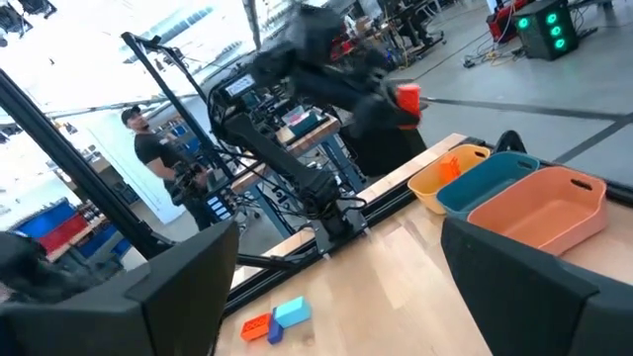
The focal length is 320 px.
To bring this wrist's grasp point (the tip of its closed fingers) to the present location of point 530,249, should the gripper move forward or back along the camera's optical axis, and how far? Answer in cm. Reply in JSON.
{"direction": "back", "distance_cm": 3.1}

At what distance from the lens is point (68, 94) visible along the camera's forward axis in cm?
411.0

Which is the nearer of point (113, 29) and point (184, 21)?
point (113, 29)

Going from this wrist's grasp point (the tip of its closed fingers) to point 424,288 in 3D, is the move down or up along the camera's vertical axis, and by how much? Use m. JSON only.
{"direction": "down", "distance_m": 0.156}

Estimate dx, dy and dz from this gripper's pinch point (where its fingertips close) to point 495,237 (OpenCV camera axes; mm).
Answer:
(38, -2, -24)

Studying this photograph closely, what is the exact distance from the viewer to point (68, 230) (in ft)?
11.380

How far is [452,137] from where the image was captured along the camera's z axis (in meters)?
0.841

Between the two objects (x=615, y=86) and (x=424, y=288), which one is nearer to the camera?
(x=424, y=288)

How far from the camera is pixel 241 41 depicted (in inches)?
189.07

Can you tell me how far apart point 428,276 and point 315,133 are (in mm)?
1446

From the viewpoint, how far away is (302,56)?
502mm

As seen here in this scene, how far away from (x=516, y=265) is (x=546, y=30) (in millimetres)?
3809

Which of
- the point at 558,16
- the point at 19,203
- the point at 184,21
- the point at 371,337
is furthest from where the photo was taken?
the point at 184,21

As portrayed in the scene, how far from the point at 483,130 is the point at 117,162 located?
4.867 metres

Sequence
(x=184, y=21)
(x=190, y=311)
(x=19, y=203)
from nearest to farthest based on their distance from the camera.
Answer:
(x=190, y=311)
(x=19, y=203)
(x=184, y=21)

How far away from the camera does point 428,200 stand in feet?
2.009

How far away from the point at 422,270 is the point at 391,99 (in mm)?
286

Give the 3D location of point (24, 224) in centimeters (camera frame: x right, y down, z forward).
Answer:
(-299.0, 50.7, 324.5)

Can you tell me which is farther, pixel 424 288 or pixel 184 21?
pixel 184 21

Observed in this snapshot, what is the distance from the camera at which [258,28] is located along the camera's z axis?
4755mm

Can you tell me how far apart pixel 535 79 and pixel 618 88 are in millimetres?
840

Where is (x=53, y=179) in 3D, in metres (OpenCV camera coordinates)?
(-3.207, 0.047, 3.875)

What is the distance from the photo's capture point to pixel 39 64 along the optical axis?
373.1 cm

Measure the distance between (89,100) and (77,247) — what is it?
204.5 centimetres

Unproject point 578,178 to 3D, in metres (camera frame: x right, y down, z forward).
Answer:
(0.363, 0.004, 0.436)

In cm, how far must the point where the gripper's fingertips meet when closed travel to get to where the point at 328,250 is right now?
61.3

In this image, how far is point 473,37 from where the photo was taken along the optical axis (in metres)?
5.082
